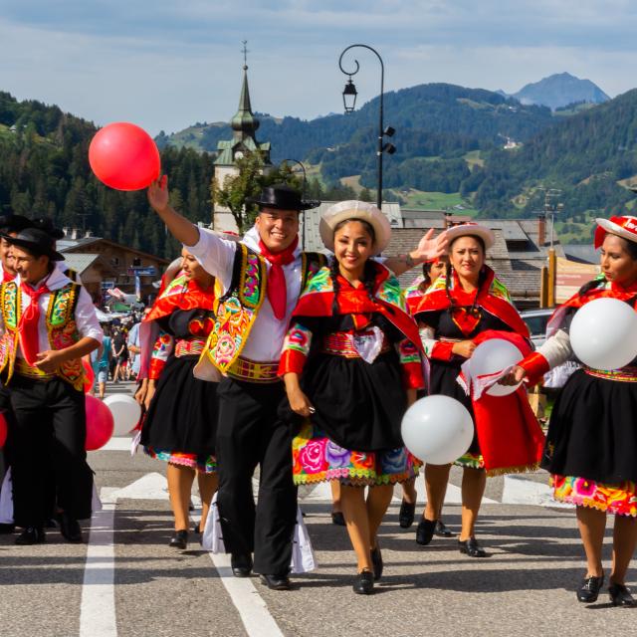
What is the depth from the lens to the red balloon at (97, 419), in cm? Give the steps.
Edge pixels: (91, 395), (91, 451)
True size across the view ~ 40.2 cm
Apparent size = 451 - 395 = 56 px
Focal length ~ 1240 px
Distance from the camera = focal length * true size / apparent size = 1240 * 40.2 / 56 = 890.1 cm
